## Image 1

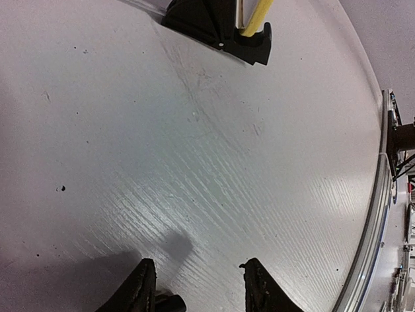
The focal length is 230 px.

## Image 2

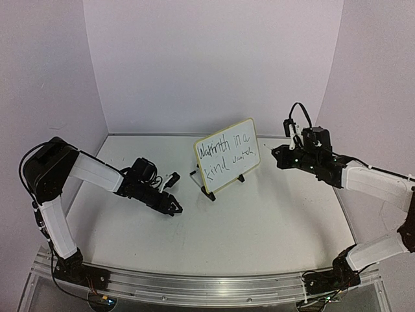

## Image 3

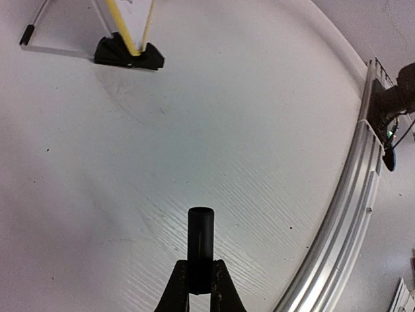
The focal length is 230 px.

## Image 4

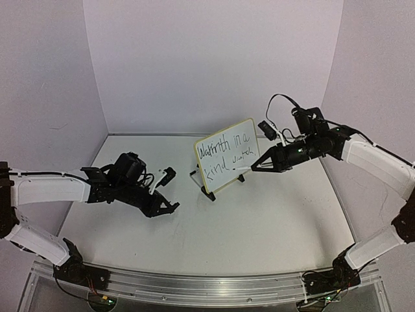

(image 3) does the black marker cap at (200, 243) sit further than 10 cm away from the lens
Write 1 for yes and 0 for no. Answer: 0
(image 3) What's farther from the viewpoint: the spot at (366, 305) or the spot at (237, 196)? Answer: the spot at (366, 305)
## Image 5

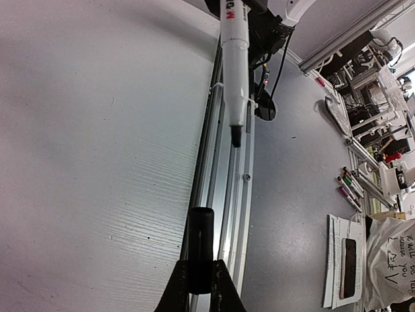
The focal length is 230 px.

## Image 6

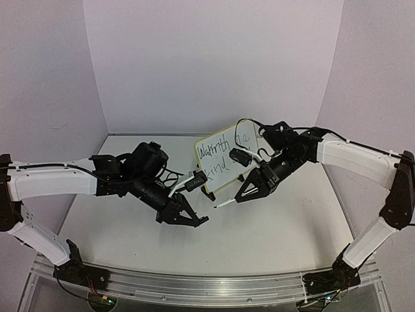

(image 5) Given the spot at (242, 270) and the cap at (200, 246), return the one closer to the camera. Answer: the cap at (200, 246)
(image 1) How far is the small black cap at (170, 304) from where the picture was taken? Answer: approximately 9.5 cm
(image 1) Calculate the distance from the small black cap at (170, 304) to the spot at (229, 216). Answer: approximately 6.0 cm
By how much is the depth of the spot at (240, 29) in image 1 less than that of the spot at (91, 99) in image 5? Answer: 16.6 cm
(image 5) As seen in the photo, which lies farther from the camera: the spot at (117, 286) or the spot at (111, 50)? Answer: the spot at (111, 50)
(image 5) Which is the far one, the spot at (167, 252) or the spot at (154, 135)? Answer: the spot at (154, 135)
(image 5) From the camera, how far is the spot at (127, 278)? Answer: approximately 23.1 cm
